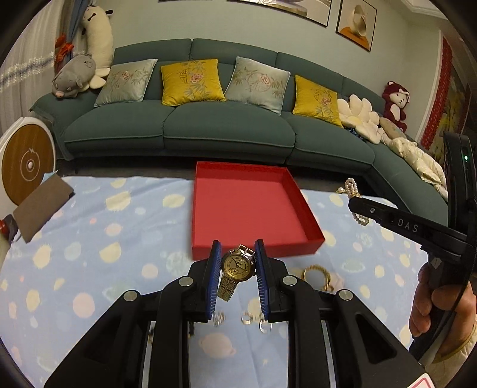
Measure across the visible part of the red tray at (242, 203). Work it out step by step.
Actual span ≈ 25.1 cm
Opposite edges: (192, 211), (308, 206)
Span in pixels = sqrt((308 - 192)^2 + (211 - 206)^2) = 116 px
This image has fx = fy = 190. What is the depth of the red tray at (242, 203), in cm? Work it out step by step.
Depth = focal length * actual span / span in pixels = 190 * 25.1 / 116 = 41.1 cm
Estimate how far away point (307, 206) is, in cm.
38.1
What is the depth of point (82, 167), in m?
1.00
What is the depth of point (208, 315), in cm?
6.0
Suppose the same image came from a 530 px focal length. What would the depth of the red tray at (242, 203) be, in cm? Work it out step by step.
Depth = focal length * actual span / span in pixels = 530 * 25.1 / 116 = 114.7 cm
